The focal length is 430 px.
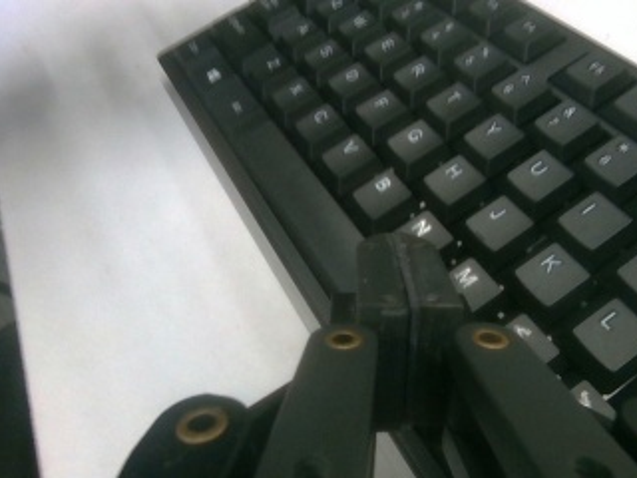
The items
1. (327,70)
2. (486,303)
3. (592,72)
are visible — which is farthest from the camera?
(327,70)

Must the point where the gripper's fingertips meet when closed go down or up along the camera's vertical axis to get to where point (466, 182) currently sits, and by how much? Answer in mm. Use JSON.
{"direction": "up", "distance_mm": 23}

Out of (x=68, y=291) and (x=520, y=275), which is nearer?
(x=520, y=275)

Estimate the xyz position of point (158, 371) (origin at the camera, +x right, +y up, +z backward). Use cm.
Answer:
(-5.0, -4.1, -14.0)

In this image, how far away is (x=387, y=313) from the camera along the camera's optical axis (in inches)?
2.88

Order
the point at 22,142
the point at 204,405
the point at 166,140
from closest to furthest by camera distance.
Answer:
the point at 204,405
the point at 166,140
the point at 22,142

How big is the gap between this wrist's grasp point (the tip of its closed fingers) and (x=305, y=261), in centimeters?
2.8

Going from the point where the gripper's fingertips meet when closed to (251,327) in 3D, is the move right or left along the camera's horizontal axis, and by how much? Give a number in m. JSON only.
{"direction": "left", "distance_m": 0.039}

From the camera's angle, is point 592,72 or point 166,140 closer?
point 592,72

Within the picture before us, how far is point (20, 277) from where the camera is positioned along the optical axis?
17.2 centimetres

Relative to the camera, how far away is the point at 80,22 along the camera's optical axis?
255 millimetres

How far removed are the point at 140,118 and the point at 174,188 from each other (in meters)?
0.049

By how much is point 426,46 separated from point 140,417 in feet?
0.508

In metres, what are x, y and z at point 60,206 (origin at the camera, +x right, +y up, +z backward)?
(-0.105, 0.013, -0.186)

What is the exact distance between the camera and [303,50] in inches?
6.73

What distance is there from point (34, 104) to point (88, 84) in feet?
0.093

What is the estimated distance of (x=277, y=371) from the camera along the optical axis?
5.12 inches

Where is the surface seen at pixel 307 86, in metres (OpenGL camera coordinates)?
(-0.004, 0.056, -0.159)

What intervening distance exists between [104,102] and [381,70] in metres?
0.138

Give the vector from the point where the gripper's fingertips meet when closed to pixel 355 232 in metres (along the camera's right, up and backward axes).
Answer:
(-0.007, 0.009, -0.014)

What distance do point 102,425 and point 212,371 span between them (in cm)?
3.6

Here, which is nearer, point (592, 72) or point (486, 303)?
point (486, 303)

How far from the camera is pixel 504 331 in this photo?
6.8 centimetres

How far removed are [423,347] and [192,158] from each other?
0.457 feet

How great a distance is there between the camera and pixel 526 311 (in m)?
0.104

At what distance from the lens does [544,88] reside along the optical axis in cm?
13.0

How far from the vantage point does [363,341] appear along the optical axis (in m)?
0.068
